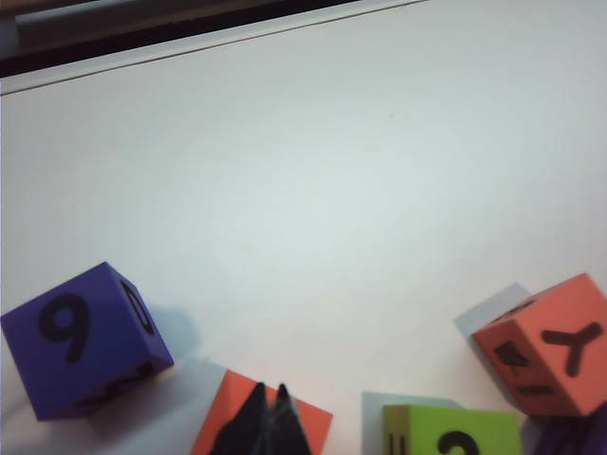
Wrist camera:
Prompt: For this photo, is pixel (x=49, y=144) or pixel (x=524, y=329) closer to the camera?
Response: Pixel (x=524, y=329)

Prompt: Next, the distance between pixel (x=533, y=360) and pixel (x=590, y=100).
Response: 231 millimeters

Prompt: If I'm looking through this camera, how far away is pixel (x=590, y=100)?
Response: 334 millimeters

Prompt: Is distance camera to pixel (x=228, y=290) smaller than 400 millimeters?
Response: Yep

Prompt: Checking: how far is pixel (x=282, y=339) from my camera right now?
Response: 245 millimeters

Prompt: In this picture, how far from the camera is pixel (x=533, y=360)?
Response: 210 millimeters

Prompt: Let me know the depth of pixel (x=139, y=312).
Response: 216 millimeters

